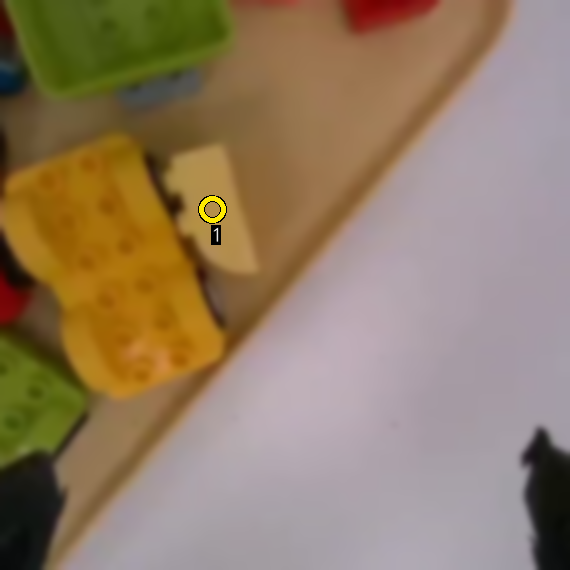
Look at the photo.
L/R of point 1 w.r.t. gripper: Left.
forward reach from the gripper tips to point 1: 10 centimetres.
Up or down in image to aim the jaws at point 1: Up.
